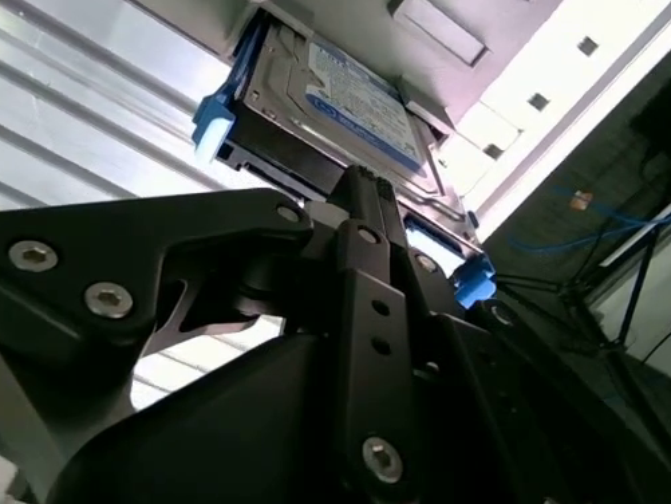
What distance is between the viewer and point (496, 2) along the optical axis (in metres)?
0.28

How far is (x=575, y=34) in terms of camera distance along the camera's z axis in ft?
0.98

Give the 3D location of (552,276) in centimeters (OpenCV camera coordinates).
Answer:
(58.7, 6.7, 144.7)

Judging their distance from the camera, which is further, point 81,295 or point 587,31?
point 587,31

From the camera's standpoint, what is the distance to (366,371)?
0.259 ft

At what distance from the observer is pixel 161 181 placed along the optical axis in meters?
0.35

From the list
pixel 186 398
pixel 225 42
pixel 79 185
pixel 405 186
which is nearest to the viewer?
pixel 186 398

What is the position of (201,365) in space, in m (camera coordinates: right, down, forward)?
(-0.112, 0.094, 0.444)

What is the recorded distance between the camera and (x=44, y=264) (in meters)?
0.07

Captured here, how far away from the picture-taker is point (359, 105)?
0.23m

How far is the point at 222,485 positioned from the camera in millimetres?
61

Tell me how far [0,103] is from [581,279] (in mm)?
1387

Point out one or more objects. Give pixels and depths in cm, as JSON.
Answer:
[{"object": "disk", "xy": [339, 101], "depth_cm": 21.3}]

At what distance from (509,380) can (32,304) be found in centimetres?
7.3

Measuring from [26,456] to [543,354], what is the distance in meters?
0.09

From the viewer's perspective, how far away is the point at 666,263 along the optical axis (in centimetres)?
128.6

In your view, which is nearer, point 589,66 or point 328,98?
point 328,98
